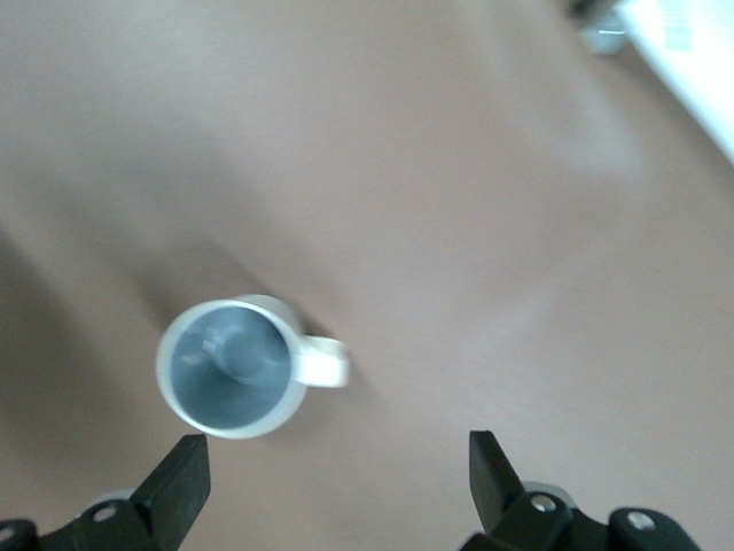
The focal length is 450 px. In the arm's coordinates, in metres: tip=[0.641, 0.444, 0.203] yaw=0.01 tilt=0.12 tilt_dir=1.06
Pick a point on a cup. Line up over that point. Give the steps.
Cup: at (237, 362)
Spot straight below the gripper: (339, 367)
Error right in the picture ≈ -0.078 m
Error up in the picture ≈ -0.006 m
Picture right, in the arm's axes = (cos(yaw), sin(yaw)) = (cos(0.01), sin(0.01)) = (1.000, 0.010)
Picture up, in the arm's axes = (-sin(yaw), cos(yaw)) = (-0.010, 1.000)
Move = error right * picture right + error up * picture up = -0.078 * (1.000, 0.010) + (-0.006) * (-0.010, 1.000) = (-0.078, -0.007) m
Goal = tip + move = (0.641, 0.444) + (-0.078, -0.007) = (0.563, 0.437) m
Length of the move = sqrt((-0.078)^2 + (-0.007)^2) = 0.078 m
Lined up to begin with (within 0.02 m)? 0.078 >= 0.02, so no
